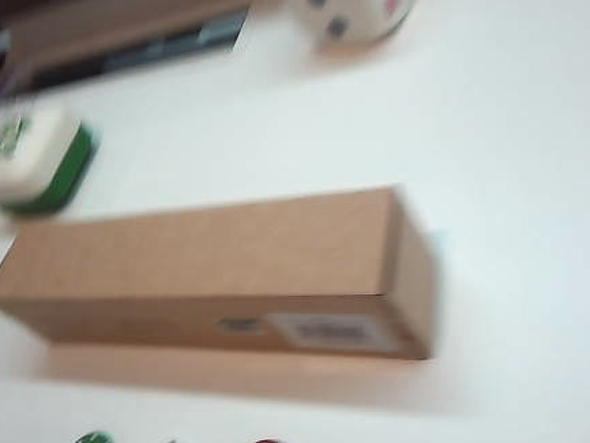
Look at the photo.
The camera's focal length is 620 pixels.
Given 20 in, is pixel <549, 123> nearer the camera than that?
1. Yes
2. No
1
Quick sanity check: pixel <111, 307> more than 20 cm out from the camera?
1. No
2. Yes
2
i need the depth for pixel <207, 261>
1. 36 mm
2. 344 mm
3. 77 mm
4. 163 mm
2
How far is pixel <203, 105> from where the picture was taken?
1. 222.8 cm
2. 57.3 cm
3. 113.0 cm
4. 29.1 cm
2
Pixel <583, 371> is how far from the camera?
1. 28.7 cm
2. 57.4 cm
1
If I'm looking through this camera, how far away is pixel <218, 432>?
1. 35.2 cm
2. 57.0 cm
1
